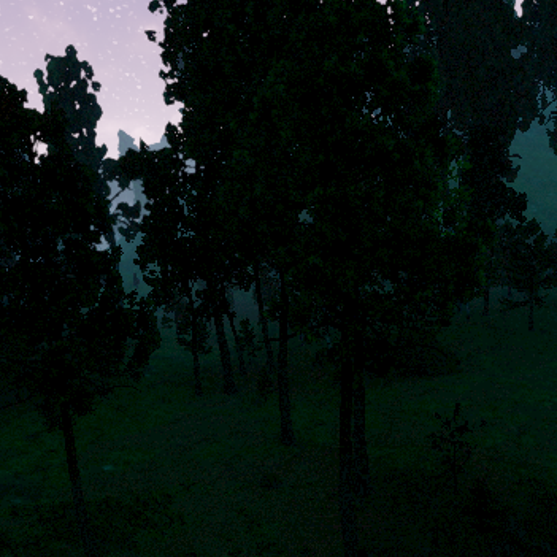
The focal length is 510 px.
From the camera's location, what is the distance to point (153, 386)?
57.5 meters

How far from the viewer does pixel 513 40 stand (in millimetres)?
83832

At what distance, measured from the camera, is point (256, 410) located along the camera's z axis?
1976 inches

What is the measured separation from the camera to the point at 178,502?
3335 centimetres

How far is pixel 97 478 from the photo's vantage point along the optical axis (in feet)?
121

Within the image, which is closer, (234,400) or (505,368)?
(234,400)

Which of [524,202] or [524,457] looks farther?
[524,202]

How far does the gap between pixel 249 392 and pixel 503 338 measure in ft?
109

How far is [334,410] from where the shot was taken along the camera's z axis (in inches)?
2011

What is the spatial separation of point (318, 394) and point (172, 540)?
96.6 ft

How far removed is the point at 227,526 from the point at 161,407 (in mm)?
22110

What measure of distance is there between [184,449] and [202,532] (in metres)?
11.5

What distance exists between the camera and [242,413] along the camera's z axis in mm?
49083

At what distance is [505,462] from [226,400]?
92.7ft

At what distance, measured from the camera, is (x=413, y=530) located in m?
29.2

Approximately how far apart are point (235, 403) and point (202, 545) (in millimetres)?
23809

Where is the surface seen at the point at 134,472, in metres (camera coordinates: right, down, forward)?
(-11.42, 15.37, 37.71)

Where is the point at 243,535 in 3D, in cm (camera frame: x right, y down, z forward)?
(-219, 1596, 2915)

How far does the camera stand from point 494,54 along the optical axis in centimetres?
7937

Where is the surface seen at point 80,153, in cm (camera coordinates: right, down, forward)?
(-3124, -1873, 8295)

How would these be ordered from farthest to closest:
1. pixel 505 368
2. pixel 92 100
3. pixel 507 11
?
pixel 92 100, pixel 507 11, pixel 505 368

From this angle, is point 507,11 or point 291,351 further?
point 507,11

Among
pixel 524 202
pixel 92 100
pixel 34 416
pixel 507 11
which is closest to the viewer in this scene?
pixel 34 416
